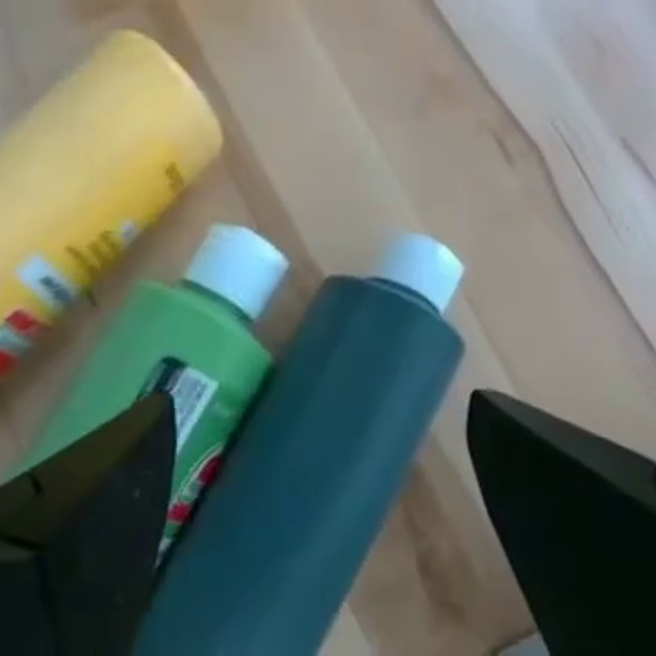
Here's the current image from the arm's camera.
**Measuring how far the dark green bottle at column 279, row 534 is from the light green bottle at column 179, row 347, with the tape's end hooked on the dark green bottle at column 279, row 534, which way does the tape run across the photo: left or right?**
left

**If the light green bottle at column 179, row 347 were slid sideways to the farther side edge of the photo, which edge would it reach, left or right?**
right

